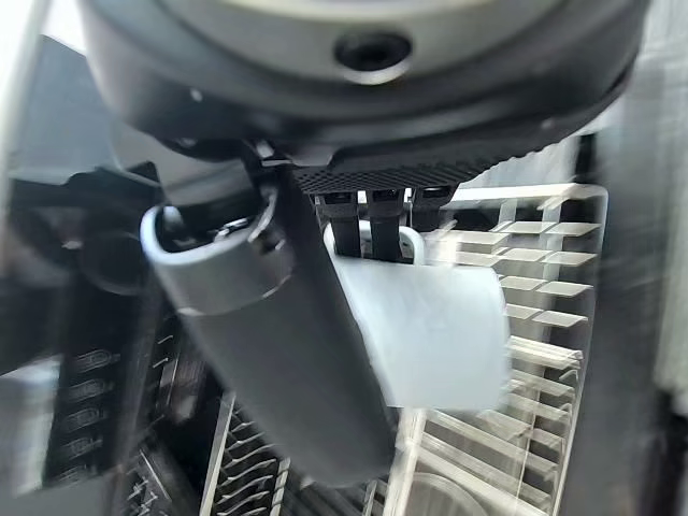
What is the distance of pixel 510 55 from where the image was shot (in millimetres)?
40

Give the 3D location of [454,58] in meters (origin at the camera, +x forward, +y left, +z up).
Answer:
(0.041, -0.014, 0.026)

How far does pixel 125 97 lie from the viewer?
4.6 centimetres

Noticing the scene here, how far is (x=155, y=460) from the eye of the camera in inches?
11.87

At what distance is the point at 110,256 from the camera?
24.0 cm

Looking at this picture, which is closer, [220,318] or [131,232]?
[220,318]

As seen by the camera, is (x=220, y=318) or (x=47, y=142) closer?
(x=220, y=318)

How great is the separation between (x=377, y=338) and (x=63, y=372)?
23.3 centimetres

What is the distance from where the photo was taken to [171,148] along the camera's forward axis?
53 millimetres

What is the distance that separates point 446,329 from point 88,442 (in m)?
0.287

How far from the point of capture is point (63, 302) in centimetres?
22.4

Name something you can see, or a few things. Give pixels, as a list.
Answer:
- mug [442,334]

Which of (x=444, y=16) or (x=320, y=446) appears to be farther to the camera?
(x=320, y=446)

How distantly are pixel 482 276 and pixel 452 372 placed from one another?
0.048 metres

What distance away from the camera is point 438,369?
0.506ft

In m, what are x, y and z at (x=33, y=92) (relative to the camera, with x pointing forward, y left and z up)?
(0.193, 0.186, 0.105)

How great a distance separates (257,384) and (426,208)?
101mm

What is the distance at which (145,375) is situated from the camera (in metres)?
0.274
